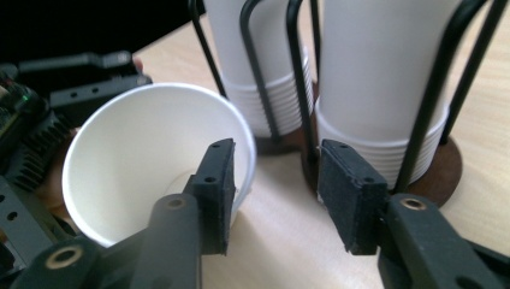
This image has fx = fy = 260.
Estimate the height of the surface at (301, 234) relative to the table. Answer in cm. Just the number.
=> 0
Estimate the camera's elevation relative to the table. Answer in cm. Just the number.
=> 17
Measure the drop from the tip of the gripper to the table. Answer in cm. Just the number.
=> 9
